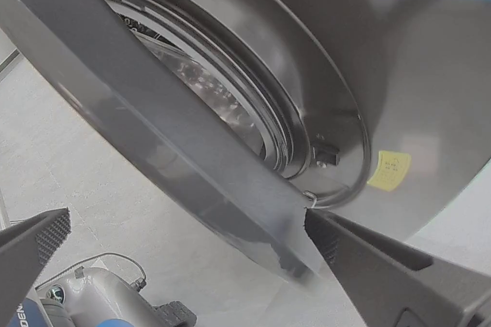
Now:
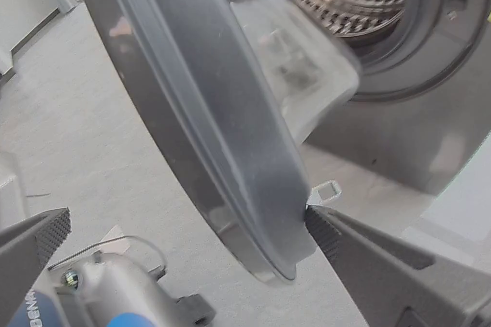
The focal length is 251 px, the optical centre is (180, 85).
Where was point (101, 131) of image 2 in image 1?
[54, 187]
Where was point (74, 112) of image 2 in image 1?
[31, 164]
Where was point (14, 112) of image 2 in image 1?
out of view
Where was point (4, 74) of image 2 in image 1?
out of view
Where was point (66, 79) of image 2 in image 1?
[26, 127]
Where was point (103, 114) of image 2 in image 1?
[56, 168]
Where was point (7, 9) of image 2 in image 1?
out of view
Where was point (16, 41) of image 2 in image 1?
out of view
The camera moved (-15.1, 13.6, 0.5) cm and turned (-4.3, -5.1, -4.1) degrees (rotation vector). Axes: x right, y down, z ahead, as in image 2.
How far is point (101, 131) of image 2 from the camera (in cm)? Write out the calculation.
In image 1: (54, 187)
Lens distortion: too large to triangulate
Depth ≈ 109.2 cm
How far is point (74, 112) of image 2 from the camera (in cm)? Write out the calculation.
In image 1: (31, 164)
Lens distortion: too large to triangulate
Depth ≈ 133.2 cm
